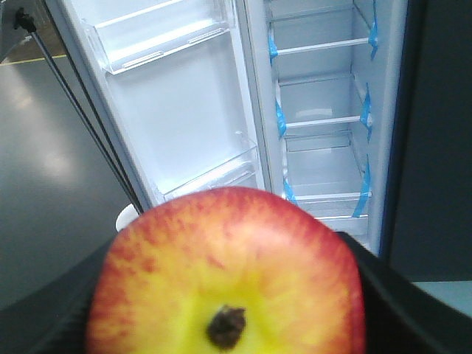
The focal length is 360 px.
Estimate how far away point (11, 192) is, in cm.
233.9
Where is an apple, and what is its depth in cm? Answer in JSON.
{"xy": [225, 273], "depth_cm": 7.8}
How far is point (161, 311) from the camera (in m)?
0.073
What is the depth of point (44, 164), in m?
2.523
